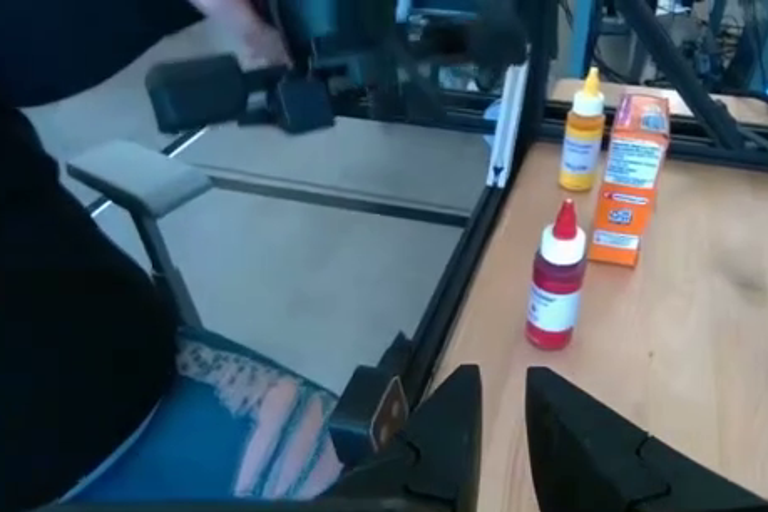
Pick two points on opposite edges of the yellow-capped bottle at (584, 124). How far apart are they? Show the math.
Physical size ≈ 11.5 cm
Opposite edges: (574, 189), (594, 67)
Apparent size = √((594 - 574)² + (189 - 67)²) = 124 px
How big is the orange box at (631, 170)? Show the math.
Physical size ≈ 13.8 cm
Opposite edges: (611, 263), (649, 93)
Apparent size = √((649 - 611)² + (263 - 93)²) = 174 px
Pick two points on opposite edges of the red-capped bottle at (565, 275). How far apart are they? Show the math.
Physical size ≈ 3.3 cm
Opposite edges: (533, 270), (583, 278)
Apparent size = √((583 - 533)² + (278 - 270)²) = 51 px
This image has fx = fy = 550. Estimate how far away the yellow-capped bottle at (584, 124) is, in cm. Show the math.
Distance from the camera = focal length × physical size / apparent size = 550 × 11.5 / 124 = 51.0 cm
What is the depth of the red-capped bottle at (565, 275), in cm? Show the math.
Distance from the camera = focal length × physical size / apparent size = 550 × 3.3 / 51 = 35.6 cm
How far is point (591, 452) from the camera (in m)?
0.070
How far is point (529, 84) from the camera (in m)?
0.583
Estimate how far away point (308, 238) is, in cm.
188.3
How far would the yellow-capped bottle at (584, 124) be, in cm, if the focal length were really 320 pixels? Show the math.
Distance from the camera = focal length × physical size / apparent size = 320 × 11.5 / 124 = 29.7 cm
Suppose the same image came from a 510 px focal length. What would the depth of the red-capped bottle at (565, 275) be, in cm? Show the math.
Distance from the camera = focal length × physical size / apparent size = 510 × 3.3 / 51 = 33.0 cm
